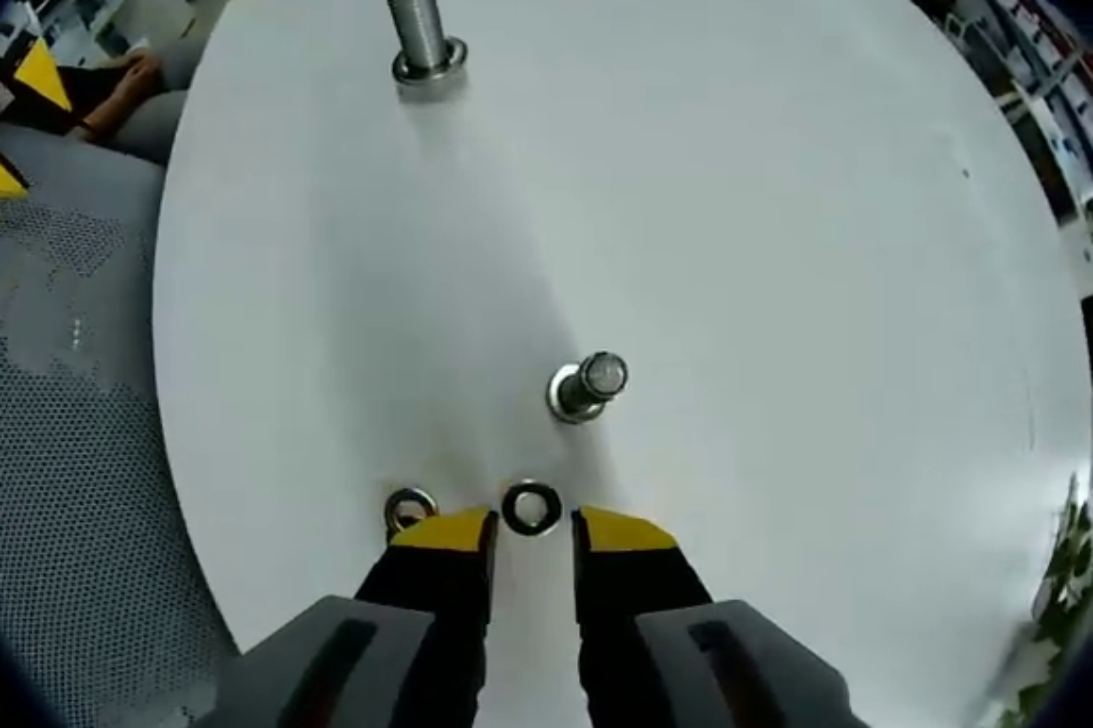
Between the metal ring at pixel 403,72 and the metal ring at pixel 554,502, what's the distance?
19.0 cm.
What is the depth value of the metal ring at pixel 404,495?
12.4 cm.
